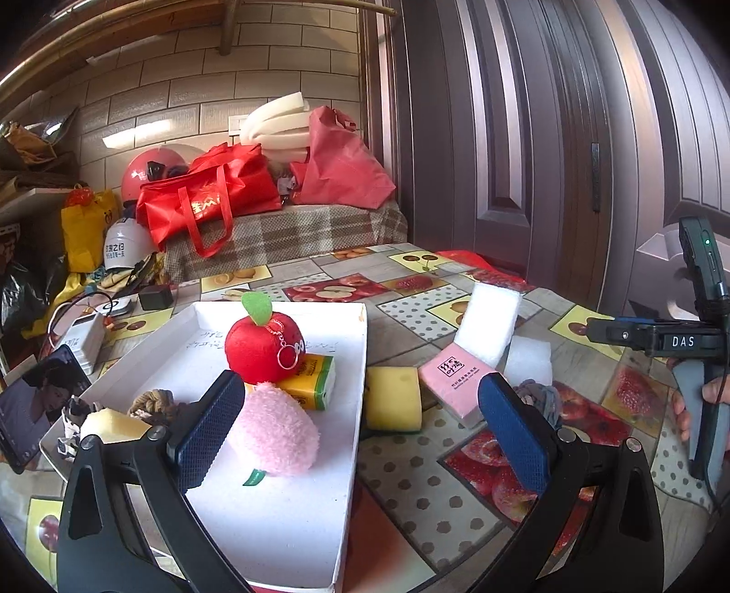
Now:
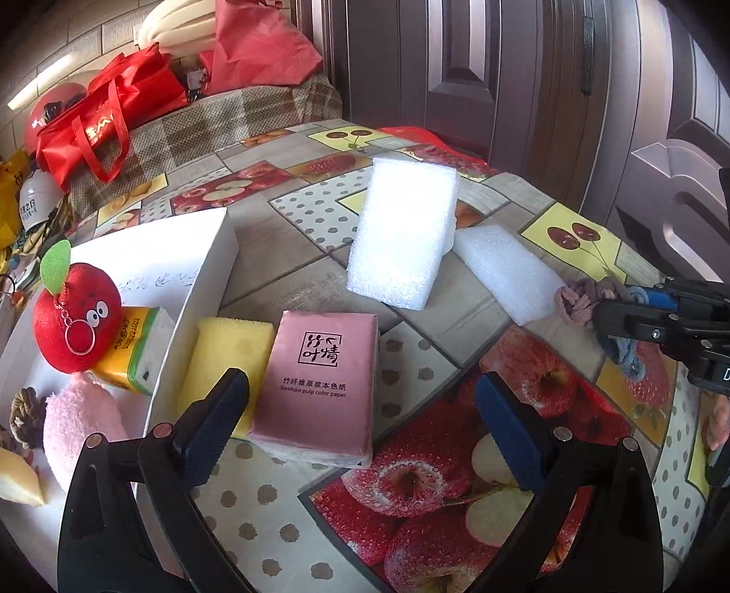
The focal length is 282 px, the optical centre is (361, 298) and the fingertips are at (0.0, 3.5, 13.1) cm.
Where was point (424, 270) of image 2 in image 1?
[497, 348]
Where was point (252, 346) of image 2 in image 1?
[411, 377]
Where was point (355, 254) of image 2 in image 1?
[457, 339]
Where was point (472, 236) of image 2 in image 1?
[517, 334]
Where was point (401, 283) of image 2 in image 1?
[484, 355]
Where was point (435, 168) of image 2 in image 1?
[502, 292]
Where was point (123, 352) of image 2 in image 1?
[307, 377]
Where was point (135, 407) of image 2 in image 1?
[311, 414]
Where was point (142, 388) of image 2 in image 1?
[320, 402]
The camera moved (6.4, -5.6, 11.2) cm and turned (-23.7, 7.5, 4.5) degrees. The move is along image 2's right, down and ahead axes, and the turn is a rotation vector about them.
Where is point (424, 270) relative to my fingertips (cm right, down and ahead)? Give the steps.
In image 1: (497, 348)
Lens distortion: too large to triangulate
Depth by eye: about 15.7 cm
Right of the camera = (x - centre x) * depth / focal length = (424 - 361) * 15.7 / 282 = 3.5 cm
Down from the camera = (y - centre y) * depth / focal length = (270 - 298) * 15.7 / 282 = -1.6 cm
Offset = (right, down, depth) - fingertips = (3.5, -1.6, 15.7) - (0.0, 3.5, 13.1) = (3.5, -5.1, 2.6) cm
Between the fingers? no
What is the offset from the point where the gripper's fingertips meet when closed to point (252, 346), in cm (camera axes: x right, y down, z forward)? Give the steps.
In image 1: (411, 377)
Lens distortion: too large to triangulate
Depth by eye: about 12.5 cm
Right of the camera: about -5.1 cm
Down from the camera: about 2.3 cm
Offset = (right, down, depth) - fingertips = (-5.1, 2.3, 12.5) - (0.0, 3.5, 13.1) = (-5.1, -1.2, -0.6) cm
Between the fingers? no
